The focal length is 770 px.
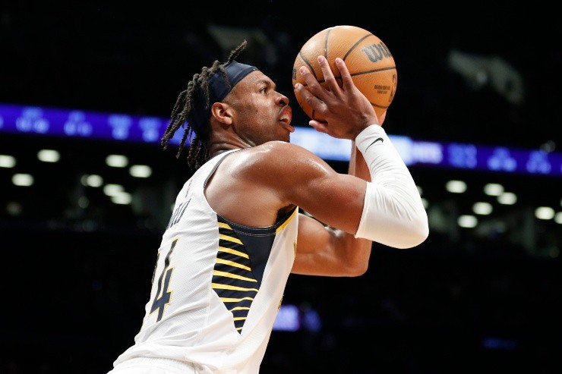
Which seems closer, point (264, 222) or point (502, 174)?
point (264, 222)

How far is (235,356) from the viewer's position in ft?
9.80

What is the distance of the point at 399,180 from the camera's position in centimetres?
308

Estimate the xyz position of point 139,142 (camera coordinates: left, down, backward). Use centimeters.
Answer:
(239, -76, -1294)

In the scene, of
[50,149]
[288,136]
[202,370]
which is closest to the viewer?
[202,370]

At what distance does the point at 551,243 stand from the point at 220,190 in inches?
587

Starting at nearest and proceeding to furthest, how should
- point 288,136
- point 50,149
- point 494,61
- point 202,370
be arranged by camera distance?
point 202,370, point 288,136, point 50,149, point 494,61

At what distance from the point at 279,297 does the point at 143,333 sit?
579 millimetres

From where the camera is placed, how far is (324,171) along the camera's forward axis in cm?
307

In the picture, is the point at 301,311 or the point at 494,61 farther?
the point at 494,61

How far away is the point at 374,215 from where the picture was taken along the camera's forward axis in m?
3.00

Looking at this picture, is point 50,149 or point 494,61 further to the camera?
point 494,61

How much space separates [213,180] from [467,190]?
45.0 feet

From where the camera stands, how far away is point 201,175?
333 cm

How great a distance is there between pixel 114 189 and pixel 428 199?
6656 mm

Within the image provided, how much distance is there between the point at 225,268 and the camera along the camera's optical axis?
3.05 meters

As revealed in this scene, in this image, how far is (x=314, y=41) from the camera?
3600 mm

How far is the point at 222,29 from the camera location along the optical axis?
1487 cm

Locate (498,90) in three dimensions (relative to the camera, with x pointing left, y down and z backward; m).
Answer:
(-4.56, -2.02, -16.08)

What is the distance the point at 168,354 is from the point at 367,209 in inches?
37.4

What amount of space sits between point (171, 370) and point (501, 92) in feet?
47.0

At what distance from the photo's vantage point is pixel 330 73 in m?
3.32

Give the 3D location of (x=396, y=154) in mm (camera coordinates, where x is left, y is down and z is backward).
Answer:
(-481, -137, -3209)
